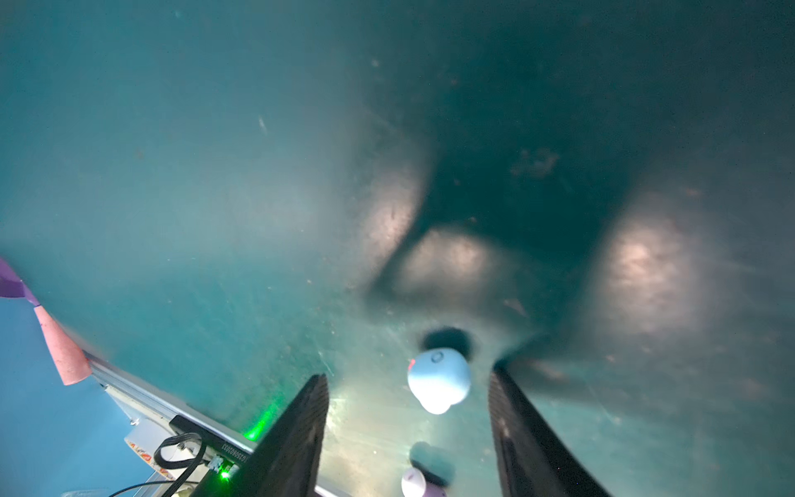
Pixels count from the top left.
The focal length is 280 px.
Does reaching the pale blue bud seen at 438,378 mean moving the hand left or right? Right!
